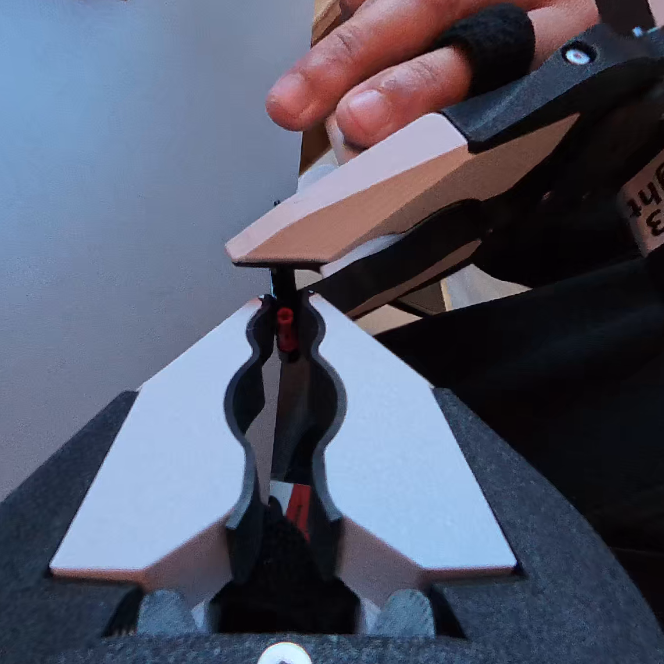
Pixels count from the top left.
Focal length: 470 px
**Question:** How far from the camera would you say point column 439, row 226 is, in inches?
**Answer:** About 7.0in.

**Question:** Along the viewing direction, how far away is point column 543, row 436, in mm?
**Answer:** About 299mm.

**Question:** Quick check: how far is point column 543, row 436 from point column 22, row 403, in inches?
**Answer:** About 11.1in.

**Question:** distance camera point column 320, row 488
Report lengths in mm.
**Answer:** About 73mm.

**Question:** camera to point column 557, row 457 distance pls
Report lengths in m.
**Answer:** About 0.291m.

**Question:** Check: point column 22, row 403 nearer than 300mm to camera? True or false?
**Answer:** True.

